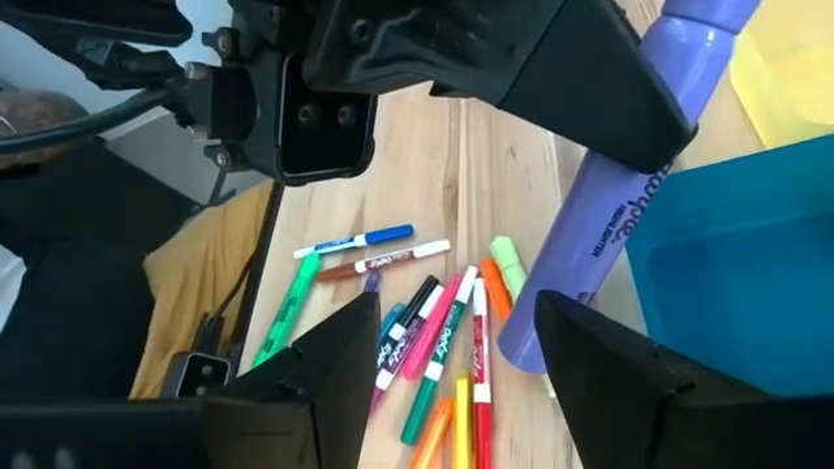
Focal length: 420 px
Prompt: The blue bin located at (731, 245), relative to the gripper: left side or right side?
Response: right

Prompt: If I want the fingers aimed exactly at the purple marker located at (691, 37), how do I shift them without going forward in cm? No need to be exact.
Response: right 4, up 6

Prompt: How far in front of the tool tip does the yellow bin located at (783, 60) sit along the gripper's pointing direction, ignoring sideways offset in cm? No need to be exact. Leave out the unit.
Response: 23

